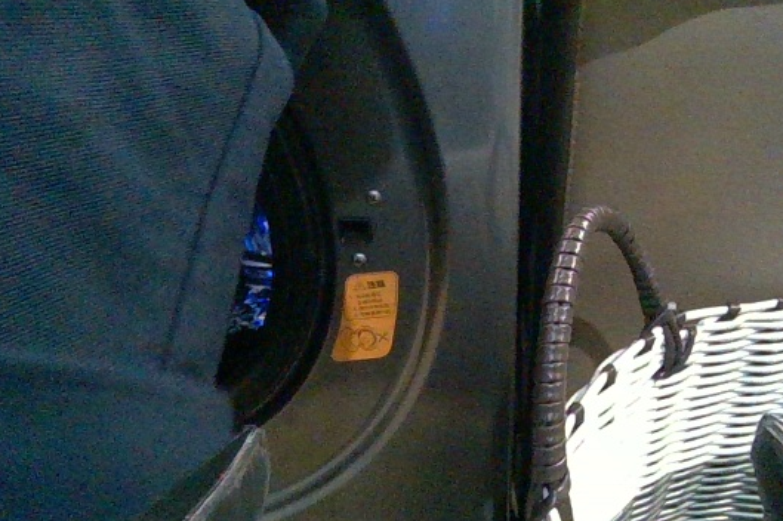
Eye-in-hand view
Operator: The woven basket at (684, 431) stays where it is. Does the dark handle need to be moved left or right to reach it? Answer in JSON.
Robot: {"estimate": "right"}
Operator: Along the horizontal axis, is the end effector right of the yellow sticker? Answer in JSON.
Robot: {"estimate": true}
Operator: Up or down: where is the yellow sticker in the image relative to the woven basket at (684, 431)? Answer in JSON.
Robot: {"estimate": "up"}
Operator: In the image, going from the woven basket at (684, 431) to the dark handle, is the direction up or down? Answer in JSON.
Robot: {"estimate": "up"}
Operator: hey, quick one: if someone slid the yellow sticker over to the dark handle, would it be getting closer to the camera or farther from it? Answer in JSON.
Robot: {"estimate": "closer"}
